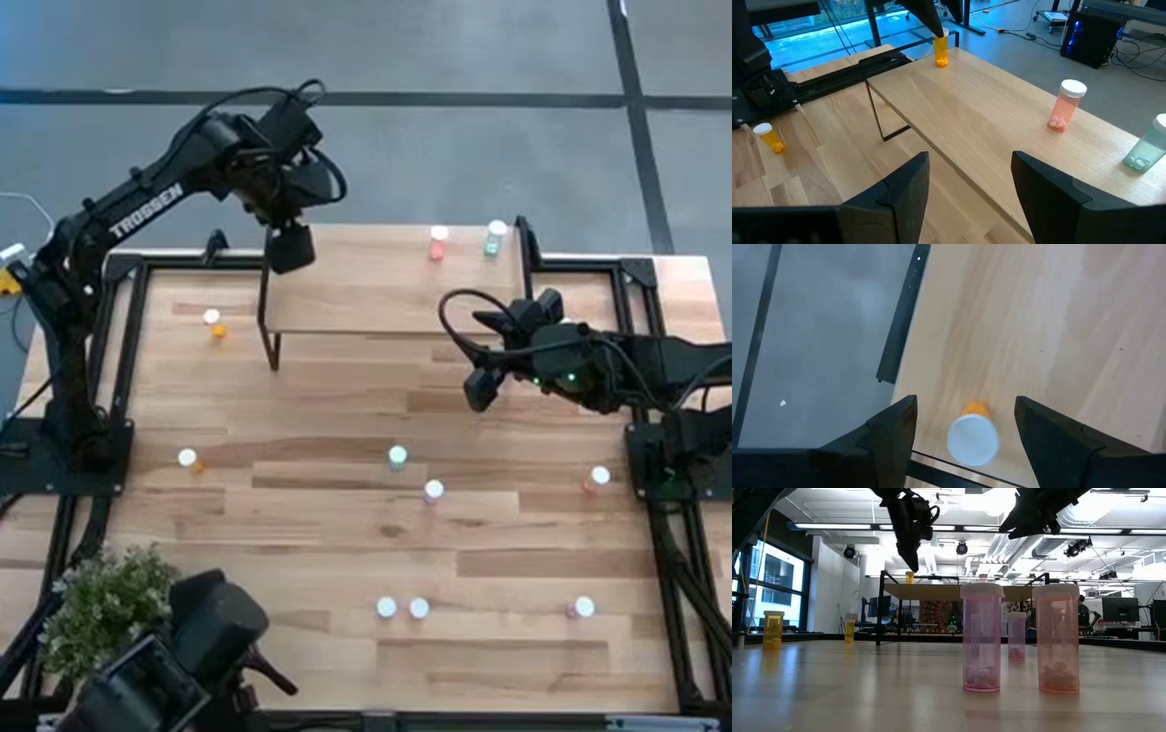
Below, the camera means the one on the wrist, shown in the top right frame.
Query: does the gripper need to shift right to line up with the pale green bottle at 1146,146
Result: Yep
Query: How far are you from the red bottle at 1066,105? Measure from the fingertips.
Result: 190 millimeters
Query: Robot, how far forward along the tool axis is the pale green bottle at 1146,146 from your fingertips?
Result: 99 millimeters
